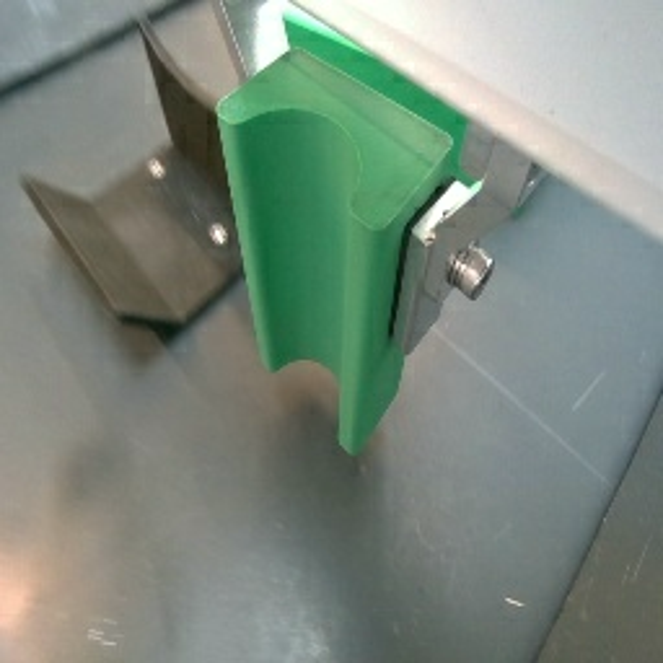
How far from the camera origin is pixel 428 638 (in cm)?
16.3

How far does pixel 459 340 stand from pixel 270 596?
14.1cm

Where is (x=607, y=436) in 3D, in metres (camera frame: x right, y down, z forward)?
(0.141, 0.039, 0.200)

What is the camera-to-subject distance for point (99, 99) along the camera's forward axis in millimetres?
356

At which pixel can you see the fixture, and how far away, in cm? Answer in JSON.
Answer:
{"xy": [146, 198], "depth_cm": 28.2}

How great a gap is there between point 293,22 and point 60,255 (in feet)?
0.693

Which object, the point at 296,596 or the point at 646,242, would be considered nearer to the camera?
the point at 296,596

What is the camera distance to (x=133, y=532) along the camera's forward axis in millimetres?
186

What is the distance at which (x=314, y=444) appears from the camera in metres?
0.203

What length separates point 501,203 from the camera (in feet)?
0.305

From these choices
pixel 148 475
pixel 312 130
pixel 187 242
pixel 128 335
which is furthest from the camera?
pixel 187 242

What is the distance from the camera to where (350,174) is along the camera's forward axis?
11.9 centimetres

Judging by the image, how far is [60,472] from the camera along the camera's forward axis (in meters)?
0.201

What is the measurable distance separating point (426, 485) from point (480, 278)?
0.351 ft

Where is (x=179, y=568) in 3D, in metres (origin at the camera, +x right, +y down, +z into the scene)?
(-0.064, 0.079, 0.178)

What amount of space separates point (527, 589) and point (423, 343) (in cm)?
10.1

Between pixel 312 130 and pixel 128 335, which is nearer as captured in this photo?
pixel 312 130

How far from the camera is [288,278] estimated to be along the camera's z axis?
0.522 feet
